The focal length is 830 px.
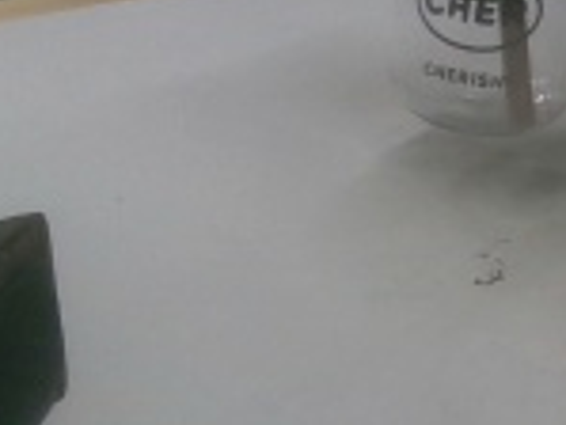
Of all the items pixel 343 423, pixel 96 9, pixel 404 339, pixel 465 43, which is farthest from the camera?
pixel 96 9

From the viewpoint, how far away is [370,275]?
0.866 ft

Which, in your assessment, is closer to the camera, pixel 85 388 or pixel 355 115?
pixel 85 388

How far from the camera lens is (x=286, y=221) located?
11.40 inches

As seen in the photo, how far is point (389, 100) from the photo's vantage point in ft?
1.259

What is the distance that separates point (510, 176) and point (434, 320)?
0.104 metres

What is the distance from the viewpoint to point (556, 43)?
0.920 feet

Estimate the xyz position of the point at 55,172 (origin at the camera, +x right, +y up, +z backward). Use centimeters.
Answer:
(-8.4, 1.5, -31.4)

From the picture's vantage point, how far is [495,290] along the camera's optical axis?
258 millimetres

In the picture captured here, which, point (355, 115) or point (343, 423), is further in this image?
point (355, 115)

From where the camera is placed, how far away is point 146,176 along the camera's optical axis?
31.4 centimetres

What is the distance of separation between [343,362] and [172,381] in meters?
0.046

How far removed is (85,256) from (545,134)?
0.206 meters

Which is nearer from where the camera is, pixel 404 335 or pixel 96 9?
pixel 404 335

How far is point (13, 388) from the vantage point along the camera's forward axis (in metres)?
0.084

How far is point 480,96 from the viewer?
0.288 meters

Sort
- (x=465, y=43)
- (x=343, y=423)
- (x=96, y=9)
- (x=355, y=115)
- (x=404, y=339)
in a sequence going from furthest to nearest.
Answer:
(x=96, y=9) → (x=355, y=115) → (x=465, y=43) → (x=404, y=339) → (x=343, y=423)

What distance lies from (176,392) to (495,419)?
0.082 meters

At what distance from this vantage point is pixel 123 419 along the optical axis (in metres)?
0.207

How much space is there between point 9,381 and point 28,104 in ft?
0.982

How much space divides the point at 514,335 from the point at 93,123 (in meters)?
0.198

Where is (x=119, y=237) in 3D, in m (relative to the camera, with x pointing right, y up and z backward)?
(-0.053, -0.008, -0.278)

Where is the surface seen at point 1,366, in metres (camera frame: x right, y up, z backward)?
(-0.027, -0.015, -0.082)
